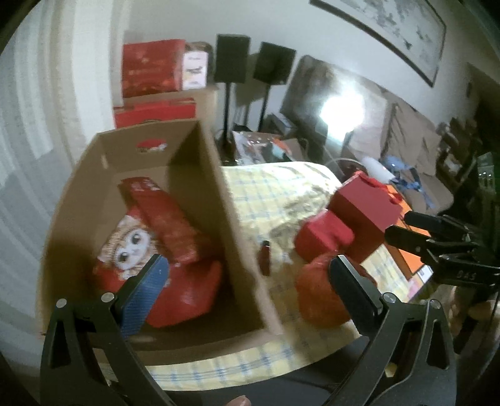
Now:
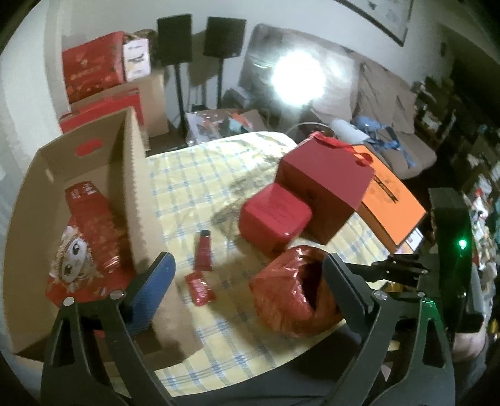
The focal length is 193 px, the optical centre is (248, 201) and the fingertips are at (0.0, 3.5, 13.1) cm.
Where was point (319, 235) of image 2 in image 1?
[355, 256]
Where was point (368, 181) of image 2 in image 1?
[398, 218]
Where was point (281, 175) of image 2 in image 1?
[333, 204]
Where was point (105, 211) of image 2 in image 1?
[176, 209]
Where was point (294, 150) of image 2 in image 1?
[346, 185]
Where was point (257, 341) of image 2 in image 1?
[301, 338]
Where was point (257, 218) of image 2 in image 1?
[316, 236]
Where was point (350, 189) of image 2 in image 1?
[385, 222]
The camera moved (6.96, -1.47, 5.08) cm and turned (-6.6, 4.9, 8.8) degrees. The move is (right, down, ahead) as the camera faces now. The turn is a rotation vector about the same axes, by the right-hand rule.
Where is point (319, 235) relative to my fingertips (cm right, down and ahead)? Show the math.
Match in image 1: (355, 256)
Lens distortion: too large to triangulate
Estimated depth ~ 27.8 cm
Right of the camera ~ 10.8 cm
Down from the camera ~ 5.1 cm
From the fingertips = (right, down, depth) - fingertips = (10.8, 5.1, 27.8) - (0.0, 3.5, 13.1) = (10.8, 1.6, 14.7) cm
Between the fingers? no
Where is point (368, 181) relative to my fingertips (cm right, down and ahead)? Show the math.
Match in image 1: (398, 218)
Lens distortion: too large to triangulate
Estimated depth ~ 24.6 cm
Right of the camera ~ 17.9 cm
Down from the camera ~ -3.0 cm
From the fingertips = (right, down, depth) - fingertips = (17.9, -3.0, 24.6) - (0.0, 3.5, 13.1) = (17.9, -6.5, 11.5) cm
Between the fingers? no
